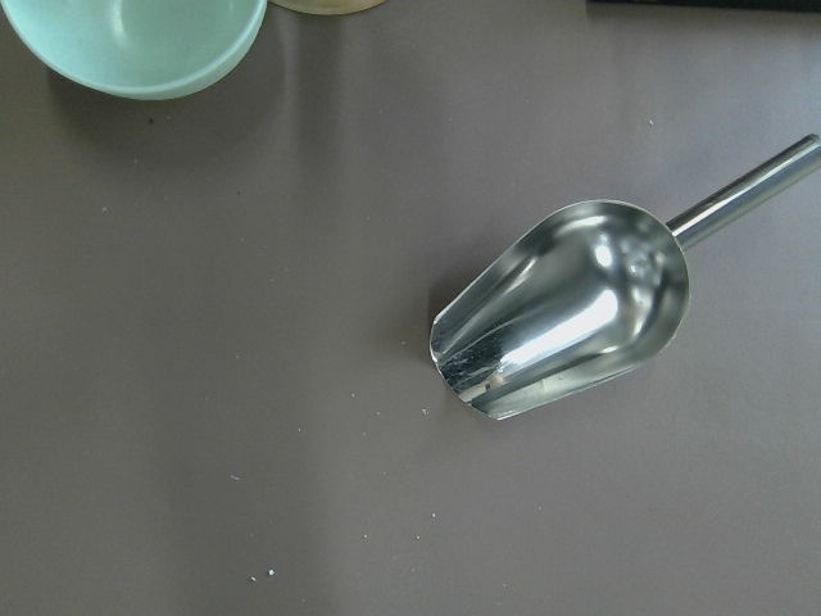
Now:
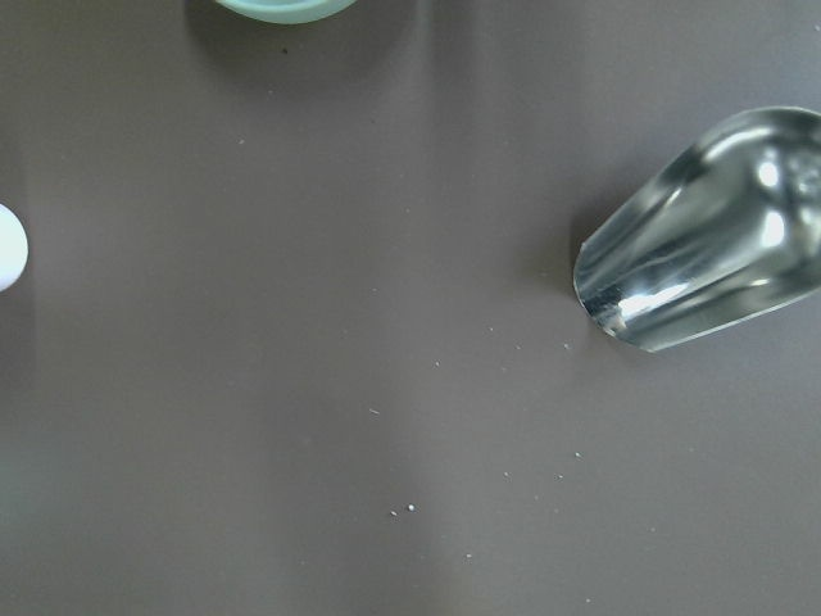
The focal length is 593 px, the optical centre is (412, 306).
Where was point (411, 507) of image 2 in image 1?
[271, 572]
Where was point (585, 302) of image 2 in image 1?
[442, 369]
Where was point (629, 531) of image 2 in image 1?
[483, 589]
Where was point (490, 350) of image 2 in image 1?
[352, 416]
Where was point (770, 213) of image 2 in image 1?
[606, 291]
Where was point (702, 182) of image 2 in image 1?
[543, 263]
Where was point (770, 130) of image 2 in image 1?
[602, 218]
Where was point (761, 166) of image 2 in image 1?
[597, 248]
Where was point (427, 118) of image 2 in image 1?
[292, 191]
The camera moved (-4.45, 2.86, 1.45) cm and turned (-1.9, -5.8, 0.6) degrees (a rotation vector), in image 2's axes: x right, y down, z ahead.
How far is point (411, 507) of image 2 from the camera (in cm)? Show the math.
Same point in image 1: (271, 572)
Lens distortion: small
Without the rotation = (271, 572) rotated by (1.9, 5.8, -0.6) degrees = (337, 545)
Disparity in x = 337 - 411 = -74 px
Pixels from centre = 337 - 412 = -75 px
Depth = (focal length × move right - pixels from centre × move ahead) / disparity = (593 × (-4.45) - (-75) × 1.45) / (-74) = (-2638.85 - (-108.75)) / (-74) = -2530.1 / (-74) = 34.2 cm
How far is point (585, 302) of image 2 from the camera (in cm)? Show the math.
Same point in image 1: (442, 369)
Lens distortion: small
Without the rotation = (442, 369) rotated by (1.9, 5.8, -0.6) degrees = (503, 349)
Disparity in x = 503 - 585 = -82 px
Pixels from centre = 503 - 412 = 91 px
Depth = (focal length × move right - pixels from centre × move ahead) / disparity = (593 × (-4.45) - 91 × 1.45) / (-82) = (-2638.85 - 131.95) / (-82) = -2770.8 / (-82) = 33.8 cm
